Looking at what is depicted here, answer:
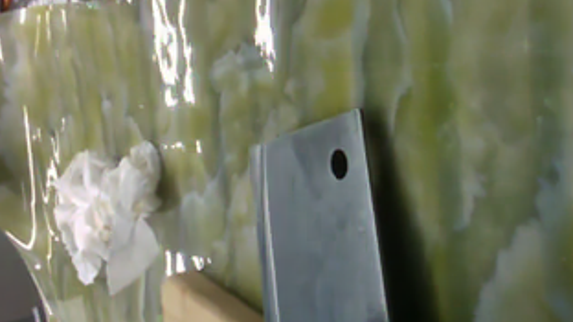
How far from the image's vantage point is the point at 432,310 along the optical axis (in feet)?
0.807

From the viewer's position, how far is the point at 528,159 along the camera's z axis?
0.674 feet

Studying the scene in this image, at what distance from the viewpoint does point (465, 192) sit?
23.0 centimetres

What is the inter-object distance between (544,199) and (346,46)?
0.306 ft

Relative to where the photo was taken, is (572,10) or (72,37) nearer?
(572,10)

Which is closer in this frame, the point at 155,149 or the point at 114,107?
the point at 155,149

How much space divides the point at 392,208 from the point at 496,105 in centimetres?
5.6

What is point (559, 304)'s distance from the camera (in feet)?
0.673

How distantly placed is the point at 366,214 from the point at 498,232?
0.149 feet

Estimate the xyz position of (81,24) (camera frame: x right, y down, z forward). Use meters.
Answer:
(-0.122, -0.082, 0.516)

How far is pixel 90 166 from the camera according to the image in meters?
0.500

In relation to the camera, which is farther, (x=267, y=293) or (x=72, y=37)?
(x=72, y=37)

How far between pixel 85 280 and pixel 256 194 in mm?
293

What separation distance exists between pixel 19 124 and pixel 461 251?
476mm

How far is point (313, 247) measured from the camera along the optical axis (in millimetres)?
272

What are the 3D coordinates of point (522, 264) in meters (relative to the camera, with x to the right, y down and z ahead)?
(0.062, 0.027, 0.215)

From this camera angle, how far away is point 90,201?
1.687 feet

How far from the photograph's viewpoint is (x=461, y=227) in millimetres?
234

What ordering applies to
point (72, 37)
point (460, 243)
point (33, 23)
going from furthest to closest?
point (33, 23) > point (72, 37) > point (460, 243)

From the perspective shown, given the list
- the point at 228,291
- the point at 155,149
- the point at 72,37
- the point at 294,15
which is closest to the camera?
the point at 294,15

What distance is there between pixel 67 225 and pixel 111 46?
0.480 feet

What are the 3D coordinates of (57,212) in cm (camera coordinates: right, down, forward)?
(-14.9, 3.3, 57.4)

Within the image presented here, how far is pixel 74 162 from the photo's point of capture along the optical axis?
1.852ft
